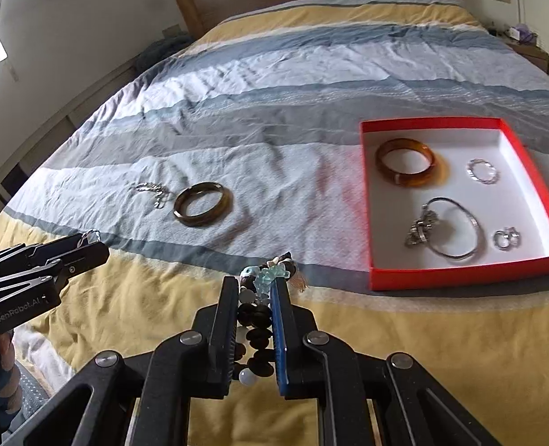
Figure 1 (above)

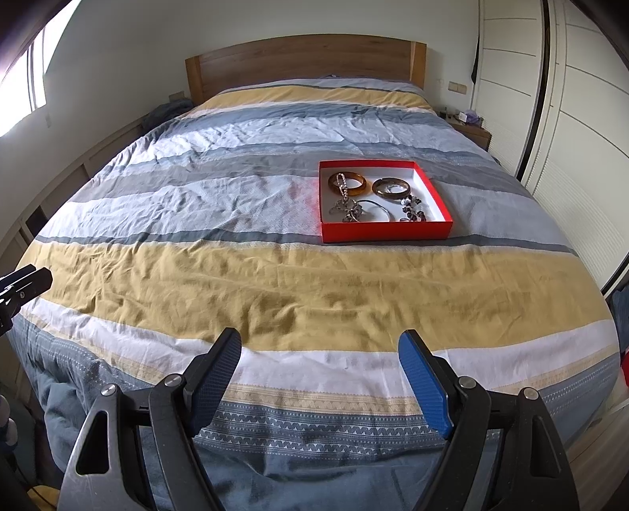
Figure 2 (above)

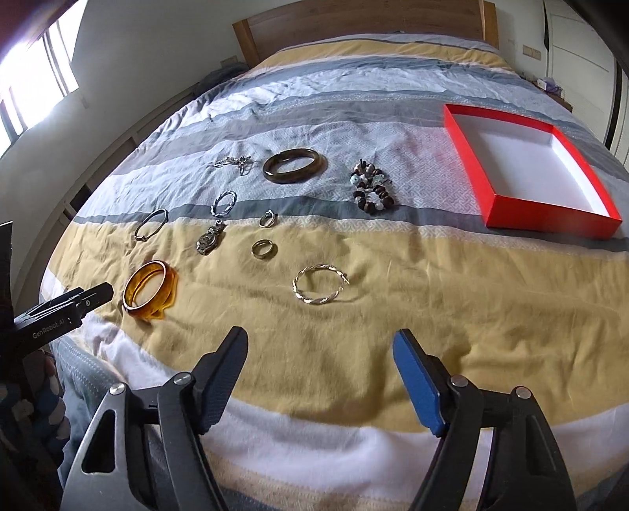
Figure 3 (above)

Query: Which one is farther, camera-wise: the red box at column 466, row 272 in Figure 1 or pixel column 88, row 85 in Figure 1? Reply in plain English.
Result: Pixel column 88, row 85 in Figure 1, by depth.
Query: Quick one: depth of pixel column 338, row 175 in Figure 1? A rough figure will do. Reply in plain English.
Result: It's roughly 32 cm from the lens.
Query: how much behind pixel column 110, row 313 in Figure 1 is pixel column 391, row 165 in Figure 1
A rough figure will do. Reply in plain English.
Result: Pixel column 391, row 165 in Figure 1 is farther by 4 cm.
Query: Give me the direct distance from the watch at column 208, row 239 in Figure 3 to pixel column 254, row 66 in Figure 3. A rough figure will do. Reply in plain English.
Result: About 192 cm, straight-line.
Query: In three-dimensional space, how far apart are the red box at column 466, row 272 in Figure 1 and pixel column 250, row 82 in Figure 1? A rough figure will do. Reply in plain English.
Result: Looks like 64 cm.
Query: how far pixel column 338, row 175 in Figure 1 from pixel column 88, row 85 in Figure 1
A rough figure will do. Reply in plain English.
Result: They're about 184 cm apart.
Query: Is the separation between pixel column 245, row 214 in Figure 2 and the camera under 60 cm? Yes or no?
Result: yes
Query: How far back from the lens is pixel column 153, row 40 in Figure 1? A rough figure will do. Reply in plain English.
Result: It's 169 cm away.
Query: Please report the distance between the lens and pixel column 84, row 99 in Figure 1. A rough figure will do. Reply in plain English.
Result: Roughly 133 cm from the viewpoint.
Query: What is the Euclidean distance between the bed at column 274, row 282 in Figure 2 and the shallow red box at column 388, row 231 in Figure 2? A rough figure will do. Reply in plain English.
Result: Best guess: 18 cm.
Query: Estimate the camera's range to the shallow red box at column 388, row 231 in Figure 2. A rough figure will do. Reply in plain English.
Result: I'd estimate 34 cm.
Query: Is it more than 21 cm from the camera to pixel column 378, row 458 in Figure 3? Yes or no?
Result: no
